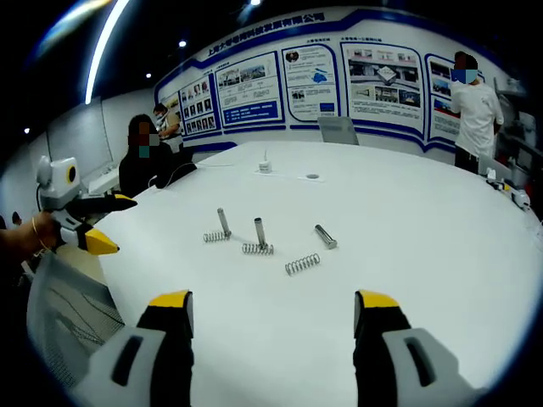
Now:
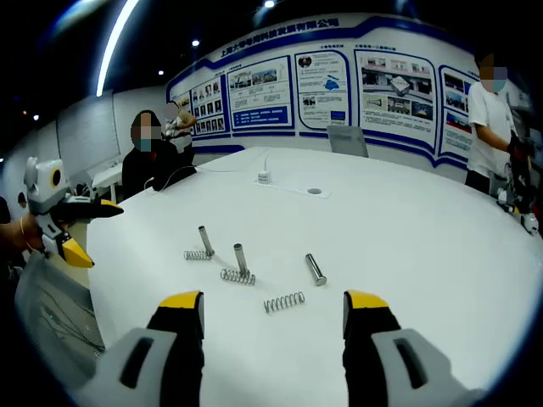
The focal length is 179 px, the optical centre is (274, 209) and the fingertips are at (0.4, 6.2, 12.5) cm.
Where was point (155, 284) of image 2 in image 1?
[177, 267]
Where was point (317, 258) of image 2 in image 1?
[325, 228]
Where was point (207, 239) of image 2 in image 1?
[225, 221]
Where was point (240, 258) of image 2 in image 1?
[259, 230]
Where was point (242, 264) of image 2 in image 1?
[261, 236]
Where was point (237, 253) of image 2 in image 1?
[257, 226]
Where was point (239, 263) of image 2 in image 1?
[259, 236]
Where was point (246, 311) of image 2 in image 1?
[268, 277]
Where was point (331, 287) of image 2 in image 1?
[341, 249]
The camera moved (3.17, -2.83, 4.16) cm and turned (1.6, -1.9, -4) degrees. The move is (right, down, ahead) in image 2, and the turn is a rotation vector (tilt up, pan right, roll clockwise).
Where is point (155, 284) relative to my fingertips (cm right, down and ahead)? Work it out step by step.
In image 1: (177, 267)
Lens distortion: too large to triangulate
Estimated depth: about 23.2 cm
Right of the camera: about -20.0 cm
Down from the camera: about 12.6 cm
Offset = (right, down, depth) - fingertips = (-20.0, 12.6, 23.2) - (0.4, 6.2, 12.5) = (-20.4, 6.4, 10.7) cm
Between the fingers? no
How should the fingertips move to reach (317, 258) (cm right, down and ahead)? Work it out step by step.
In image 1: (325, 228)
Lens distortion: too large to triangulate
Estimated depth: about 28.0 cm
Right of the camera: about 7.0 cm
Down from the camera: about 8.1 cm
Offset = (right, down, depth) - fingertips = (7.0, 8.1, 28.0) - (0.4, 6.2, 12.5) = (6.6, 1.9, 15.5) cm
Between the fingers? no
